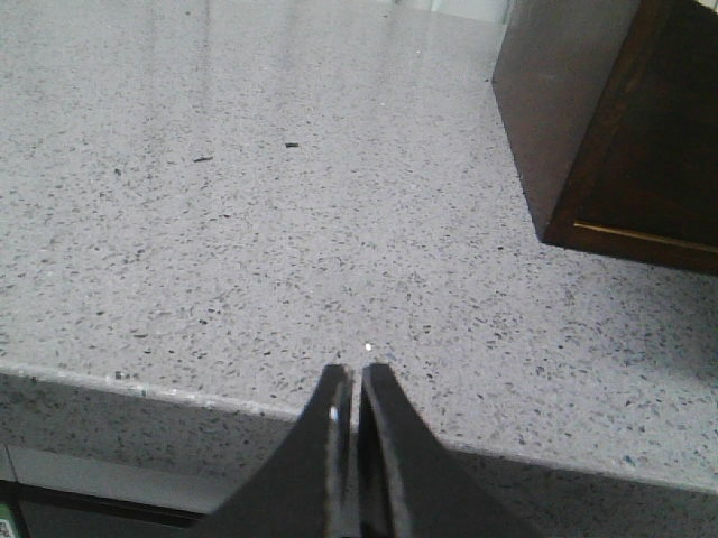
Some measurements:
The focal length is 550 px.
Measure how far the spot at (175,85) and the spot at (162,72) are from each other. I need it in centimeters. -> 2.5 centimeters
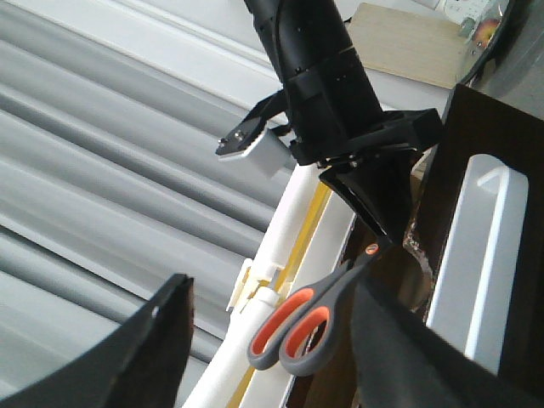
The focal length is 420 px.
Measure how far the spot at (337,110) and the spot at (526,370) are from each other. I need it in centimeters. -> 17.5 centimeters
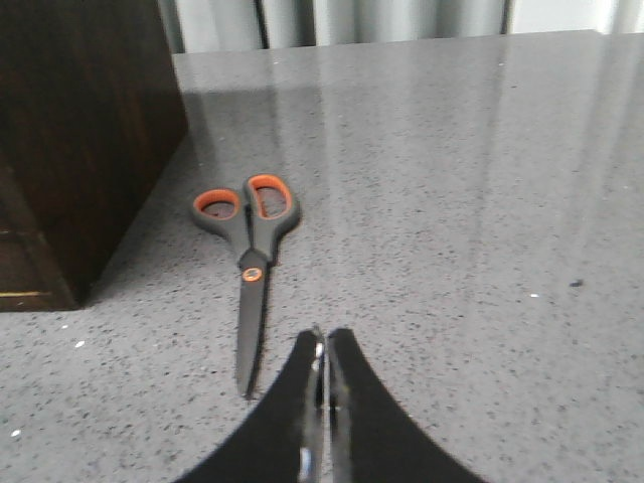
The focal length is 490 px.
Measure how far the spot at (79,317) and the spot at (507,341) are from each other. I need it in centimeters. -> 23.8 centimeters
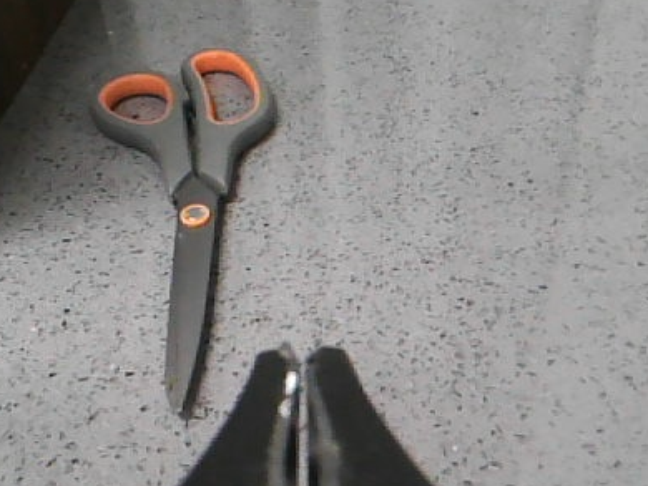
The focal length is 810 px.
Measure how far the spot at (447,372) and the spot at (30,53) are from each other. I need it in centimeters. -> 25.9 centimeters
